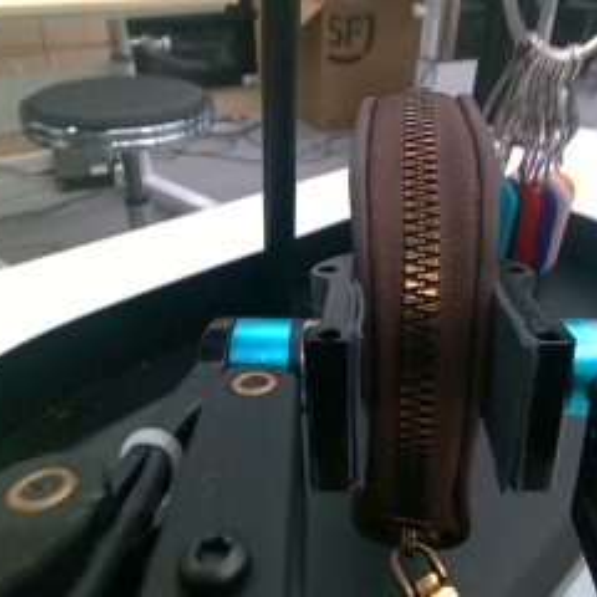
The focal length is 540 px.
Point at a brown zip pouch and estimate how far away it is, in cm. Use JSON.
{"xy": [424, 172], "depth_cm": 9.2}
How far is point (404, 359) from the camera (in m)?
0.09
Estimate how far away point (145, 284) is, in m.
0.27
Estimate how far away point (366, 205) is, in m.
0.09
